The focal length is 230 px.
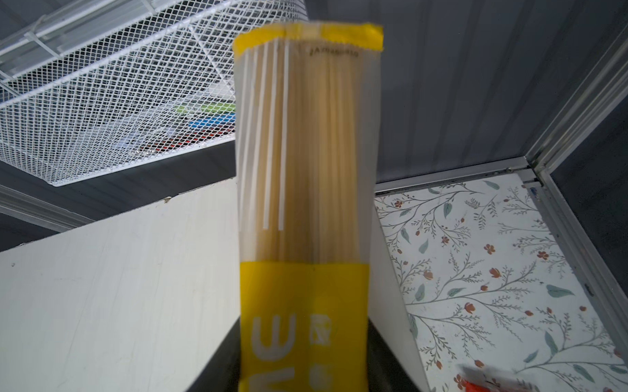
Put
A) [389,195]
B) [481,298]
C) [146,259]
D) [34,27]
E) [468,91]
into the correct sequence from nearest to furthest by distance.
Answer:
[146,259] → [34,27] → [468,91] → [481,298] → [389,195]

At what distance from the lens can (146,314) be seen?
17.6 cm

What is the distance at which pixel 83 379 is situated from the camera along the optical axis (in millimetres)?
167

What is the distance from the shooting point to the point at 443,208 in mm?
489

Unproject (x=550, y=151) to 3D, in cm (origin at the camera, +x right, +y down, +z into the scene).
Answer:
(45.4, -8.1, 46.0)

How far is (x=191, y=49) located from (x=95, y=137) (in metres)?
0.188

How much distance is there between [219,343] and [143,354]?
0.064m

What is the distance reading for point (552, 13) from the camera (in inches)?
11.07

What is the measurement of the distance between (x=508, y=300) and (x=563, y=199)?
0.217m

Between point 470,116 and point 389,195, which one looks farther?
point 389,195

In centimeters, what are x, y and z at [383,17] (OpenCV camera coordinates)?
(8.2, -19.9, 27.2)

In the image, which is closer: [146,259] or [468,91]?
[146,259]

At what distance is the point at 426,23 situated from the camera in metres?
0.280

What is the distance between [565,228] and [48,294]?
739mm

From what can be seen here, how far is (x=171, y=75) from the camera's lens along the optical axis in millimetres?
190

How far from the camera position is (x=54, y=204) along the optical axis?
0.597 metres

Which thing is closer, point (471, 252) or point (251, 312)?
point (251, 312)

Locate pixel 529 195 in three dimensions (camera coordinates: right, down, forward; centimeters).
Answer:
(41.4, -0.1, 46.0)

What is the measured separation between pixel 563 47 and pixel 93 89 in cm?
54.4

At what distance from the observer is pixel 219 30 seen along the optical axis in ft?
0.509

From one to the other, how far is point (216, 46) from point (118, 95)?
11.1 centimetres

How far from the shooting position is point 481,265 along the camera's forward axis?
428 millimetres

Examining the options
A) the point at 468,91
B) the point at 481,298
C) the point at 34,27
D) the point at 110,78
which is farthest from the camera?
the point at 481,298
